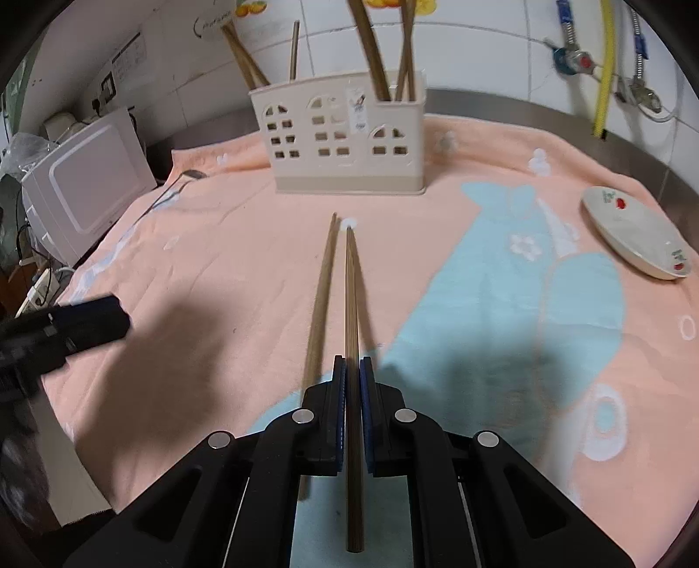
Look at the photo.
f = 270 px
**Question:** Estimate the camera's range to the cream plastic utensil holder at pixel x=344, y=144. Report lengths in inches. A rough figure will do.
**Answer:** About 10 inches.

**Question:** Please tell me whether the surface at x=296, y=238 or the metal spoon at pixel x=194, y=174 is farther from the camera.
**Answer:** The metal spoon at pixel x=194, y=174.

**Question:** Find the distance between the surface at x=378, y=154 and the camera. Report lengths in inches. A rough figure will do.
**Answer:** About 10 inches.

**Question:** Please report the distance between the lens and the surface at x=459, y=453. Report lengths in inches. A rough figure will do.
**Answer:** About 3 inches.

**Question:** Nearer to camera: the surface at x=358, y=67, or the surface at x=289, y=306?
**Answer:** The surface at x=289, y=306.

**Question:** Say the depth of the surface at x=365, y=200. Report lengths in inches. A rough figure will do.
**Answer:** About 11 inches.

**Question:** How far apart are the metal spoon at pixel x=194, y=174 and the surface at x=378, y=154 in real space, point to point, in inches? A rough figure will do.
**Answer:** About 14 inches.

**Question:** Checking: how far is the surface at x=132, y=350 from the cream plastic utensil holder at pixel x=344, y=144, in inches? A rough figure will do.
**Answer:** About 11 inches.

